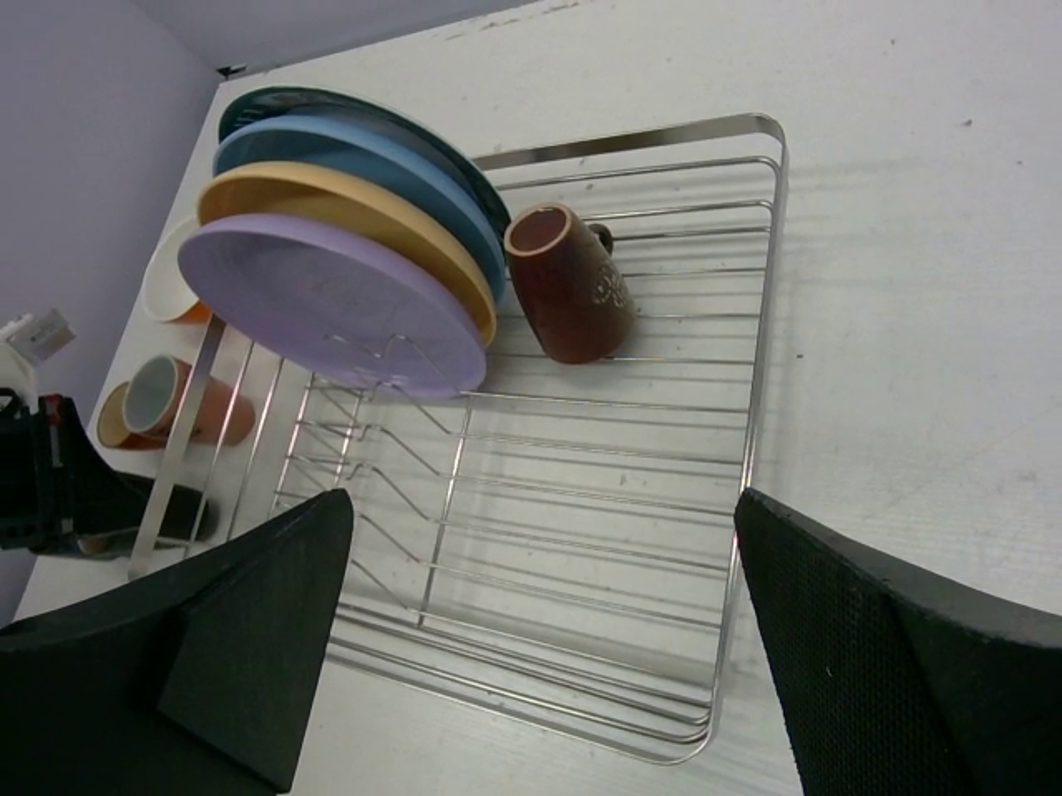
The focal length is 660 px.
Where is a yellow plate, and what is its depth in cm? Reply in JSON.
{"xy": [311, 191], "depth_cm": 34.1}
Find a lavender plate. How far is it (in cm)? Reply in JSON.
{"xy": [316, 291], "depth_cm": 42.2}
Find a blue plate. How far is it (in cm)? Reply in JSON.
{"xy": [322, 136], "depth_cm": 34.1}
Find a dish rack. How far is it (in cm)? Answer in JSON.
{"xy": [543, 572], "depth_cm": 41.9}
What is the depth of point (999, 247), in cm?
35.6
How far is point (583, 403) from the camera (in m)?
0.439
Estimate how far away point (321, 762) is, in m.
0.450
